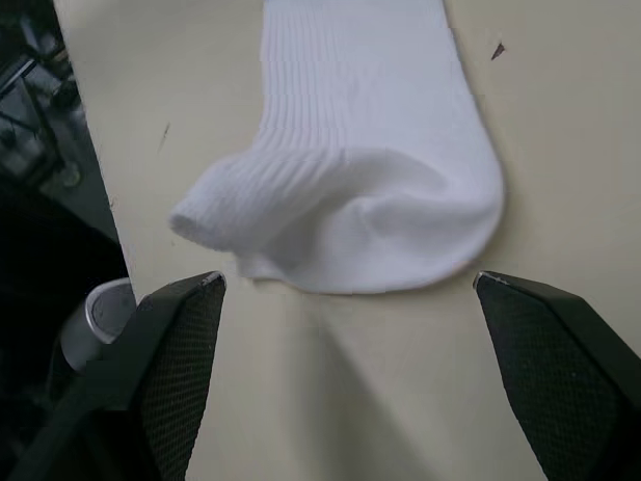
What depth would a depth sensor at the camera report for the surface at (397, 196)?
About 12.4 centimetres
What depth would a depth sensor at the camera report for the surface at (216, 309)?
About 9.7 centimetres
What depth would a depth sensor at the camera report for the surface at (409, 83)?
About 15.6 centimetres
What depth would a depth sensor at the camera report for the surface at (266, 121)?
About 18.3 centimetres
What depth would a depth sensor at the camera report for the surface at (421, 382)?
About 11.4 centimetres
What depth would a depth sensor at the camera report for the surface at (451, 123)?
About 14.0 centimetres
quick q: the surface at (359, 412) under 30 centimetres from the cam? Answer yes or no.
Yes
